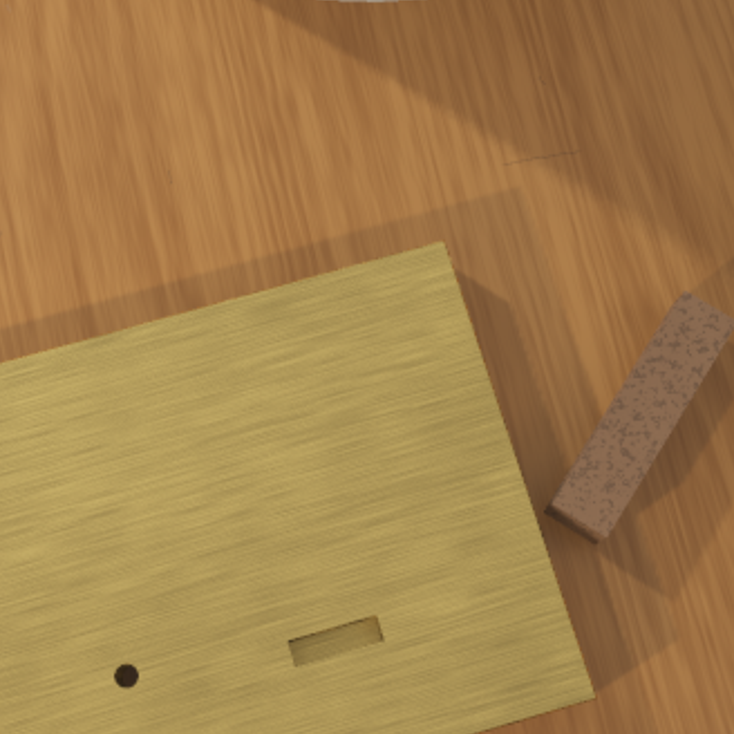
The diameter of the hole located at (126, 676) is 0.7 centimeters.
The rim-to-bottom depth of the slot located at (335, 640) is 1.0 centimeters.
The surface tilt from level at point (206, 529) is 0°.
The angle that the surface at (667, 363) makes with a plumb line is 90°.
